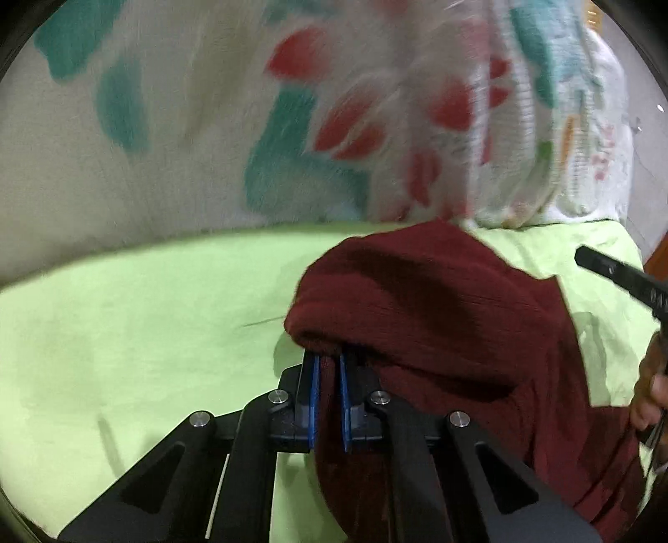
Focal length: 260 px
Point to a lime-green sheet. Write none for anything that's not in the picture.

(146, 313)

